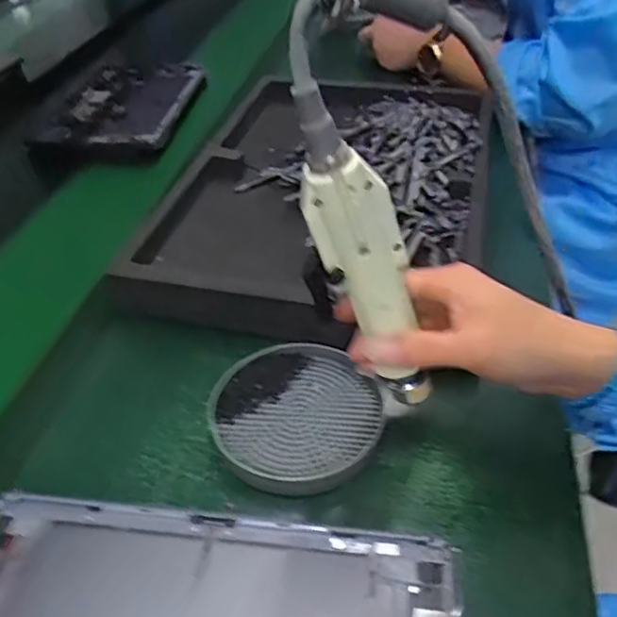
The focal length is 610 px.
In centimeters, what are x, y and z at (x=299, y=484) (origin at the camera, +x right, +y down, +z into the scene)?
(-0.6, 10.9, 37.6)

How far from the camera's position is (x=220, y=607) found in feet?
0.998

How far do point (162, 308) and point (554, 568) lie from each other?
1.077 ft

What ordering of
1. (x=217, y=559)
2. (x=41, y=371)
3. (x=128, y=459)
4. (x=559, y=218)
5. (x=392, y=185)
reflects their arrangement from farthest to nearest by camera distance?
(x=559, y=218) > (x=392, y=185) > (x=41, y=371) > (x=128, y=459) > (x=217, y=559)

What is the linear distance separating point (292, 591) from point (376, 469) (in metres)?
0.105

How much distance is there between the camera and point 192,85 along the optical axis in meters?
0.815

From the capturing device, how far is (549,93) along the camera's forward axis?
2.235 feet

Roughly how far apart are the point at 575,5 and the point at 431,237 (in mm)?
329

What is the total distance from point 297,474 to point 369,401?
0.073 meters

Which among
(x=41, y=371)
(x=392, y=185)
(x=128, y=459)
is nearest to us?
(x=128, y=459)

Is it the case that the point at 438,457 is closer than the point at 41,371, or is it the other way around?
the point at 438,457

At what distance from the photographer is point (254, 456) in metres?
0.391

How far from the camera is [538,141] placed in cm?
75.8

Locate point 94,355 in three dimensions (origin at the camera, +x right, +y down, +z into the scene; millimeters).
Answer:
(-166, 36, 472)

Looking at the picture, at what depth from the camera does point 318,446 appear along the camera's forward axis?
1.291 feet

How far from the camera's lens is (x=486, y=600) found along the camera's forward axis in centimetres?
32.2

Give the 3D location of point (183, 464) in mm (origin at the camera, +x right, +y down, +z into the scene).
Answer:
(-81, 102, 397)

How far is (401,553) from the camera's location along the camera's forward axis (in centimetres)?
31.9

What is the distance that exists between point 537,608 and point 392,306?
0.174 m

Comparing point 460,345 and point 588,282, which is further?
point 588,282

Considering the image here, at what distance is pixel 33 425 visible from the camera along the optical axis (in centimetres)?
42.8

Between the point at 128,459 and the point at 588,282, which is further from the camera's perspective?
the point at 588,282

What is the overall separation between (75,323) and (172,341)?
0.079 m
